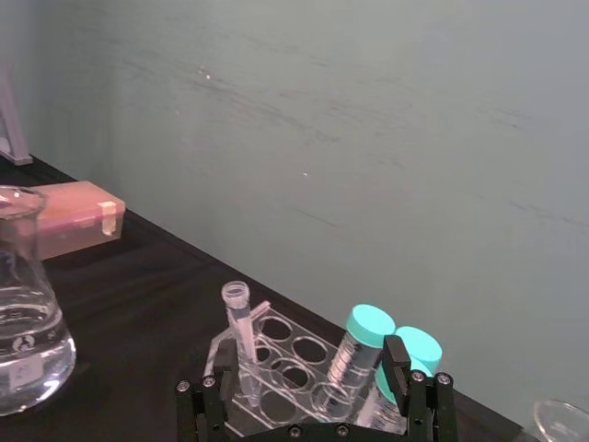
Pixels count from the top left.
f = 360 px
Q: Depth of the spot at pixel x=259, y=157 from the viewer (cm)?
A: 85.4 cm
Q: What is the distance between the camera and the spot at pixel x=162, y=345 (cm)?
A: 35.1 cm
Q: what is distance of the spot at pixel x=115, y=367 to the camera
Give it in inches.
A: 12.3 in
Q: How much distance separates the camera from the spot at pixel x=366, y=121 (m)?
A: 0.721 m
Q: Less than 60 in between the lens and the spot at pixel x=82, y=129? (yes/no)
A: Yes
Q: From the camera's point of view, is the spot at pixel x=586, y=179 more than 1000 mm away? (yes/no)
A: No
